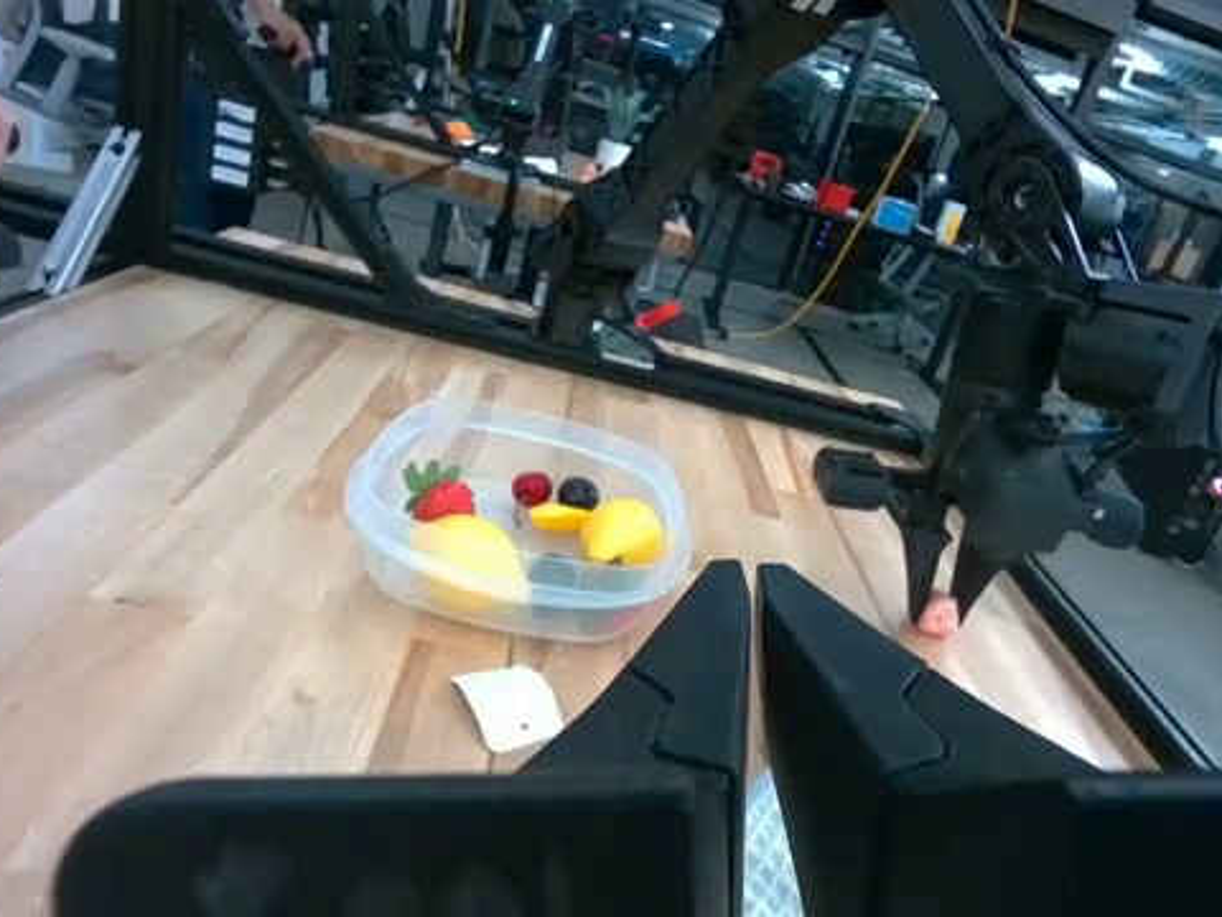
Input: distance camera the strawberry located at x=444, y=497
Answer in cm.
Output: 42 cm
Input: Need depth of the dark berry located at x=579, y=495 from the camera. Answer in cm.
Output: 48 cm
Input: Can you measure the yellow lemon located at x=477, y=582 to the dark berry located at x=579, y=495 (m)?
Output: 0.12 m
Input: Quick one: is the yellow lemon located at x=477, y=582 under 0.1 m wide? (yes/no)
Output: Yes
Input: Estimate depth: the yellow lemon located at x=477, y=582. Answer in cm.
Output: 37 cm
